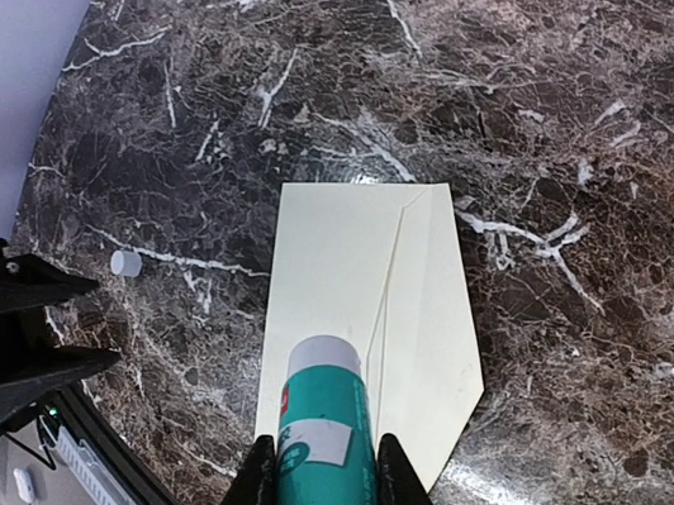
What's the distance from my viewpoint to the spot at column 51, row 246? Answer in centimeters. About 49.3 centimeters
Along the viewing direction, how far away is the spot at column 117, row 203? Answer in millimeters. About 418 millimeters
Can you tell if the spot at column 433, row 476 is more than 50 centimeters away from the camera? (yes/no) No
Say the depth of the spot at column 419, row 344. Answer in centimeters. About 25.5 centimeters
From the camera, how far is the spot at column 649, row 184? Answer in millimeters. About 197 millimeters
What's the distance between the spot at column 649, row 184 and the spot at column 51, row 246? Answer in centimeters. About 62.9 centimeters
